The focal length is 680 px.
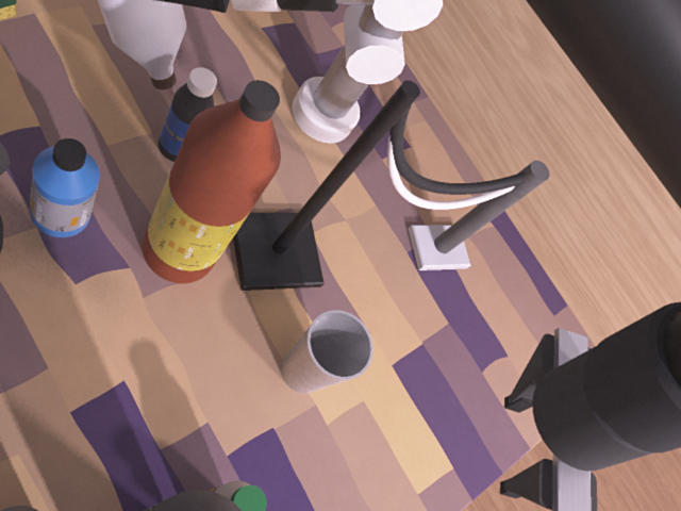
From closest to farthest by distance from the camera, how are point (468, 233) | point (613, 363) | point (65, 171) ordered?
point (613, 363)
point (65, 171)
point (468, 233)

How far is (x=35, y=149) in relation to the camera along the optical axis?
0.785 metres

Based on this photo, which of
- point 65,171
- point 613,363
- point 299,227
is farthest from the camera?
point 299,227

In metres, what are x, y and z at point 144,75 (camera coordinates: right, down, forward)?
(-0.256, -0.235, 0.886)

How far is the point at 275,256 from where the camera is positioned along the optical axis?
33.16 inches

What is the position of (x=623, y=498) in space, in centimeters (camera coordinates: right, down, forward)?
(71.9, 61.9, 173.4)

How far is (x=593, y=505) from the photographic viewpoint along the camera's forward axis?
406 mm

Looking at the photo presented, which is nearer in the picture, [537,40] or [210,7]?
[210,7]

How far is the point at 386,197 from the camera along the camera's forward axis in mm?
974

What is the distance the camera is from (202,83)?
2.442 ft

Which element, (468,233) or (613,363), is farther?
(468,233)

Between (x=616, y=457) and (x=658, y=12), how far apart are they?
25.8cm

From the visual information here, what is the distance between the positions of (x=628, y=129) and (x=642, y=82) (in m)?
0.025

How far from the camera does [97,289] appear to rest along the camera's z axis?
0.750 metres

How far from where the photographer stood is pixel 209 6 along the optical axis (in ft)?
2.292

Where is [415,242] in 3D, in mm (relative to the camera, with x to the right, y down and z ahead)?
(105, -19, 948)

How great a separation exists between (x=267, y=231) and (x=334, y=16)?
423 mm

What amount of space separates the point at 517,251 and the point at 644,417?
718mm

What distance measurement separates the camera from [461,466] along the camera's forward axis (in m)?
0.850

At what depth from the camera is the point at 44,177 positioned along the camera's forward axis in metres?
0.671

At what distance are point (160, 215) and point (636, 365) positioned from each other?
505mm

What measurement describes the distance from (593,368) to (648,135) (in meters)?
0.171

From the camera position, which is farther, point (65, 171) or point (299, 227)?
point (299, 227)
